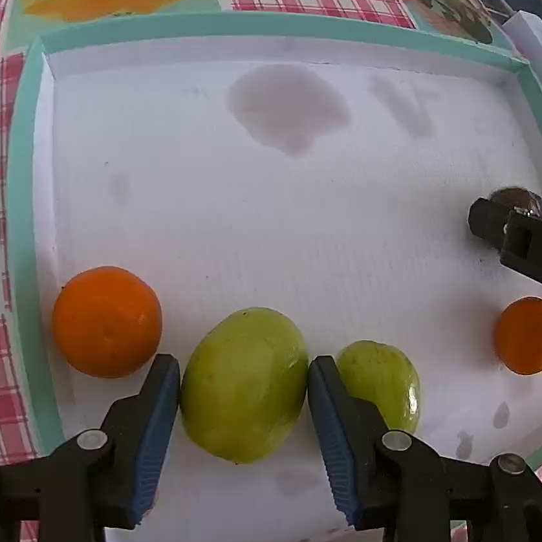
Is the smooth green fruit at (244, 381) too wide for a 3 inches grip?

No

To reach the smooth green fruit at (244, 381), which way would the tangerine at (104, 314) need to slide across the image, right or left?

right

